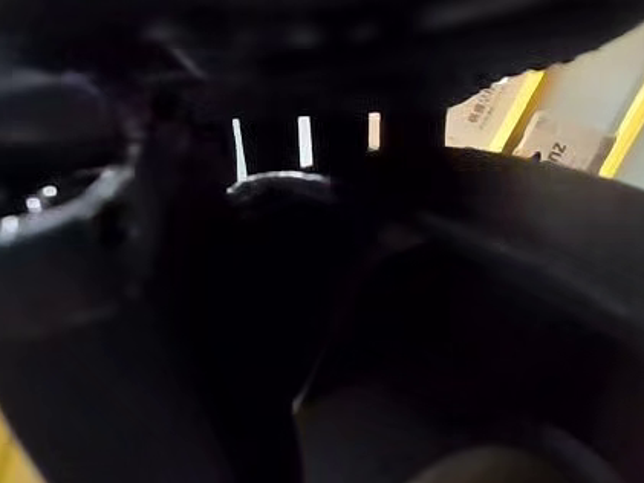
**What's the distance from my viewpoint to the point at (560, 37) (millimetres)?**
Approx. 64mm.

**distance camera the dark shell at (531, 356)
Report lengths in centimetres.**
Approx. 6.4cm.

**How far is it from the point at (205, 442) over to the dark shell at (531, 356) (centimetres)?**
Approx. 4.5cm.

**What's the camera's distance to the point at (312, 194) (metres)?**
Approx. 0.072m.

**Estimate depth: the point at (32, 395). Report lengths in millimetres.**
Approx. 57mm.

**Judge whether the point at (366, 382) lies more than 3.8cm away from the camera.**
Yes.

